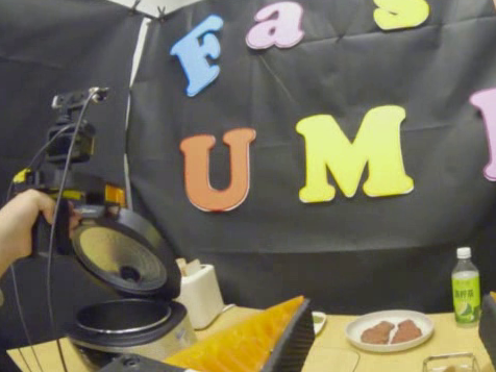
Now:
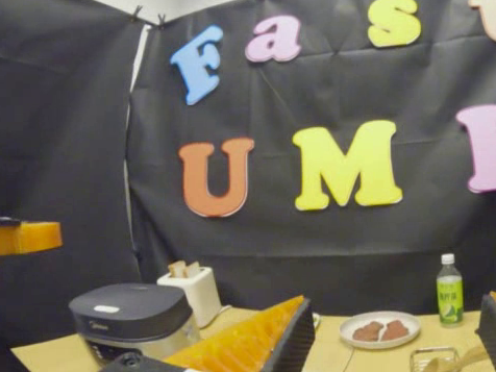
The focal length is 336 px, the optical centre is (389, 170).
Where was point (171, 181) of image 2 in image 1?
[172, 175]
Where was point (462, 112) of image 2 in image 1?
[475, 95]
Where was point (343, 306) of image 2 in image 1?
[351, 305]
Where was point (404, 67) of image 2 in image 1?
[413, 50]
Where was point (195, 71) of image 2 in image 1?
[195, 62]
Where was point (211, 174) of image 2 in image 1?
[212, 167]
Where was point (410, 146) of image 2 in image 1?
[420, 132]
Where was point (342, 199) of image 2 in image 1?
[349, 190]
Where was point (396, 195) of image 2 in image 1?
[407, 185]
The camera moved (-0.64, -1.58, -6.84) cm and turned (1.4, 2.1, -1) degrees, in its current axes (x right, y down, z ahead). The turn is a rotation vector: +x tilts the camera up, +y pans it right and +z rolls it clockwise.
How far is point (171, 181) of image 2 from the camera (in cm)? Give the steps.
In image 1: (172, 175)
Lens distortion: too large to triangulate
Depth by eye ≈ 108.3 cm
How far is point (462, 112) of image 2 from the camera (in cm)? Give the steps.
In image 1: (475, 95)
Lens distortion: too large to triangulate
Depth by eye ≈ 111.3 cm
